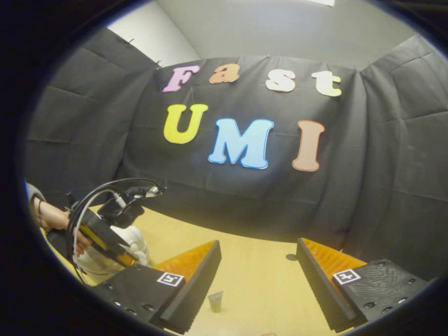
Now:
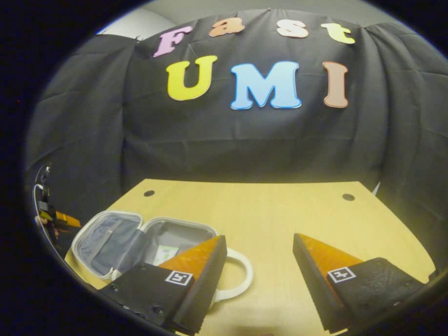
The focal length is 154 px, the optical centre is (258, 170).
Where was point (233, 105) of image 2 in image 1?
[210, 157]
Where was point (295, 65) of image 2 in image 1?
[271, 124]
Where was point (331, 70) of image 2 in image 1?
[305, 131]
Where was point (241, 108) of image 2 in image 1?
[215, 162]
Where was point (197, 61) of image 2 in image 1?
[192, 108]
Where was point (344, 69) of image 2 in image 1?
[321, 128]
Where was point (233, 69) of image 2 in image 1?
[218, 122]
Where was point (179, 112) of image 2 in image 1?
[168, 152]
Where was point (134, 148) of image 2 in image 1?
[128, 171]
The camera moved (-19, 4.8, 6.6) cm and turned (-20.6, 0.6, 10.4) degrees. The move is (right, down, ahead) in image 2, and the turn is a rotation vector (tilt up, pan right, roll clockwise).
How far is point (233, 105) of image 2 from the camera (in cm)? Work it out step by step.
Match in image 1: (210, 157)
Lens distortion: too large to triangulate
Depth by eye ≈ 68.1 cm
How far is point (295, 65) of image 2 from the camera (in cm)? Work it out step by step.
Match in image 1: (271, 124)
Lens distortion: too large to triangulate
Depth by eye ≈ 57.4 cm
